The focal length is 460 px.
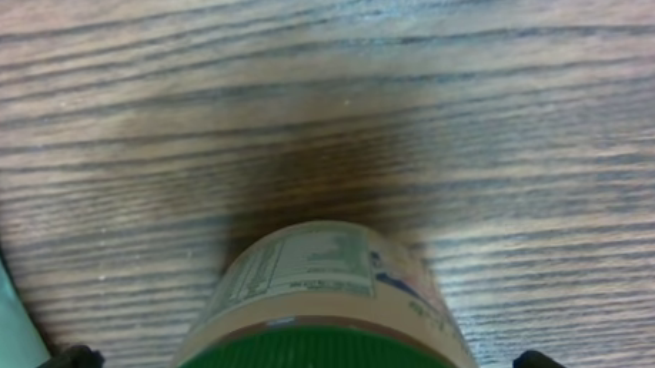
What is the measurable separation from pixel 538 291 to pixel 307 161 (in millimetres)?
76

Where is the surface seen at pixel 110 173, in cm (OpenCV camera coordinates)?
(-6.1, -0.3, 12.9)

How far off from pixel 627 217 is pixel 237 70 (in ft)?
0.373

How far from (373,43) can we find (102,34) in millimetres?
71

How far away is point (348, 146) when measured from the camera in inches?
4.97

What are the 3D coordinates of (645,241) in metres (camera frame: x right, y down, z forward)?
(0.089, 0.016, 0.130)

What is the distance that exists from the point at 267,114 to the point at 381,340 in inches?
2.85

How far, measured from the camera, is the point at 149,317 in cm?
13.7

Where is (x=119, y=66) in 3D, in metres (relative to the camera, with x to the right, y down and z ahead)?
(-0.056, -0.031, 0.123)

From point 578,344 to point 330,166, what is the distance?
9.1 centimetres

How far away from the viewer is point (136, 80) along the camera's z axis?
12.4 centimetres

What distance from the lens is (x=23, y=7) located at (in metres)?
0.120

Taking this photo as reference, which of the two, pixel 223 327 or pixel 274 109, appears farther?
pixel 274 109

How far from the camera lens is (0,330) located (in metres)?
0.124

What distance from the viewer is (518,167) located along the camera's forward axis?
12.7 cm

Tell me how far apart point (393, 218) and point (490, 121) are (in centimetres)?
3.7

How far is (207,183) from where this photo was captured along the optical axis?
0.129 meters

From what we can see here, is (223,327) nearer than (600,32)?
Yes

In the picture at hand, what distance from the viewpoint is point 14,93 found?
125mm

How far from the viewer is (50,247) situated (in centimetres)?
13.3
